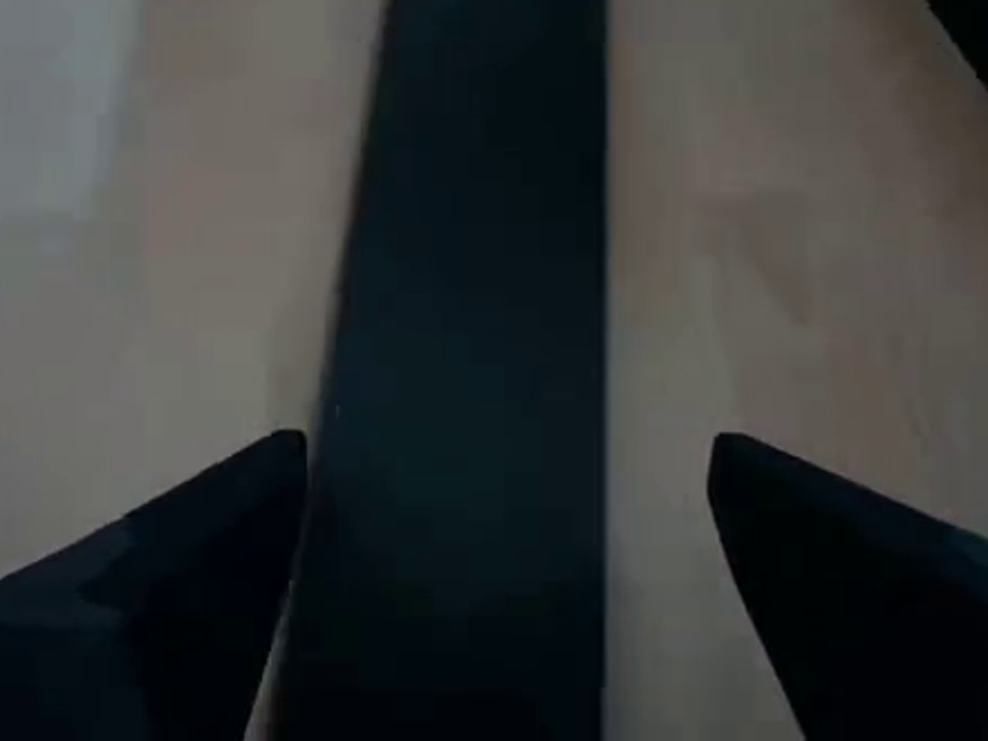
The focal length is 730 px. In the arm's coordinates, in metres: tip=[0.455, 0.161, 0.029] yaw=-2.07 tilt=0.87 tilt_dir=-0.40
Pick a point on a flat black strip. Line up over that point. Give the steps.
Flat black strip: pixel (467, 319)
Going straight down, the gripper lands at: (514, 505)
Error right in the image ≈ -0.007 m
Error up in the image ≈ 0.036 m
Image right, in the arm's axes = (cos(yaw), sin(yaw)) = (cos(-2.07), sin(-2.07)) = (-0.479, -0.878)
Image up, in the arm's axes = (-sin(yaw), cos(yaw)) = (0.878, -0.479)
Move = error right · image right + error up · image up = -0.007 · (-0.479, -0.878) + 0.036 · (0.878, -0.479) = (0.035, -0.011) m
Target = tip + move = (0.455, 0.161) + (0.035, -0.011) = (0.490, 0.150) m
Distance to move = √(0.035² + (-0.011)²) = 0.037 m
Lined up before moving (within 0.02 m)? 0.037 ≥ 0.02, so no
